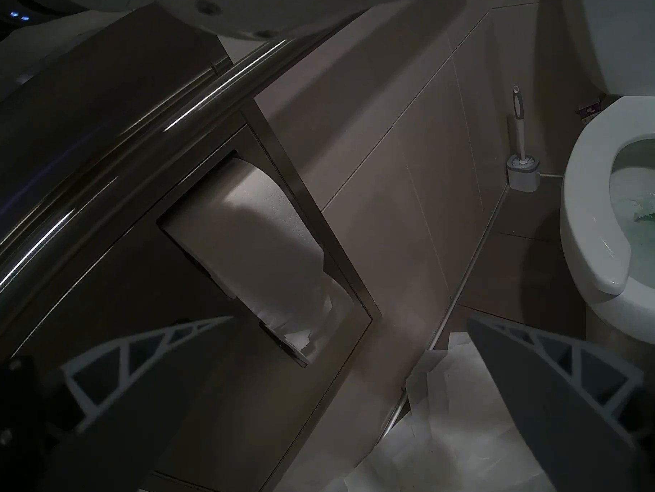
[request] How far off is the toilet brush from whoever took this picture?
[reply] About 1214 mm
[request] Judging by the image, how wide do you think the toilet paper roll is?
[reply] About 123 mm
